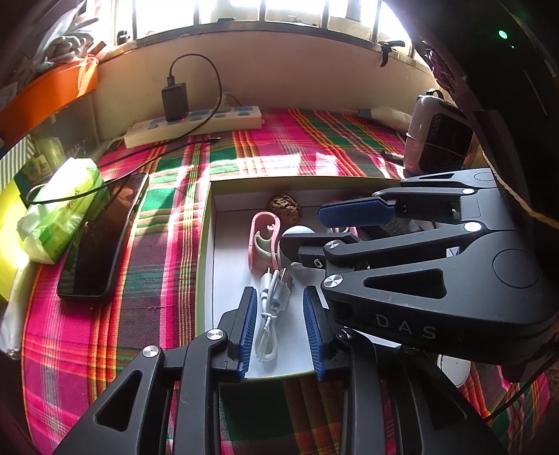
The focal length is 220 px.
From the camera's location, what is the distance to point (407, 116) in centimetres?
38.0

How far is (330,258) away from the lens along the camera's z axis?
0.090 m

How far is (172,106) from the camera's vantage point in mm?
288

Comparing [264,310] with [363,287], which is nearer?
[363,287]

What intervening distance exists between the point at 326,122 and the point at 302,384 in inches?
17.67

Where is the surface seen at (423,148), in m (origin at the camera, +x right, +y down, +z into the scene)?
(0.206, -0.127, 0.238)

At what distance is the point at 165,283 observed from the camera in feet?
0.471

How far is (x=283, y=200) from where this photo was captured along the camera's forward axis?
17.3cm

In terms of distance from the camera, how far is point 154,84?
0.313 metres

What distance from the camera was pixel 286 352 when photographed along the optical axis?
11.8cm

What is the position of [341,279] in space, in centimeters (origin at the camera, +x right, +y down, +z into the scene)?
(2.1, 1.4, 7.1)

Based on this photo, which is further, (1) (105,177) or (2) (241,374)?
(1) (105,177)

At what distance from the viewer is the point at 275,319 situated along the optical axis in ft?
0.431

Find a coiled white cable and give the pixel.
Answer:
(271, 312)

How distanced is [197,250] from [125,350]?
0.099 m

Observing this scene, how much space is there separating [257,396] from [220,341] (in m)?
0.062

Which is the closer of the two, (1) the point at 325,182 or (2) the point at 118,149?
(1) the point at 325,182

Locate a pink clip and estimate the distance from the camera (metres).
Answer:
(264, 238), 0.162 metres

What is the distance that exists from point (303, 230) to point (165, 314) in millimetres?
115

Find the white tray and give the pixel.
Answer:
[206,245]
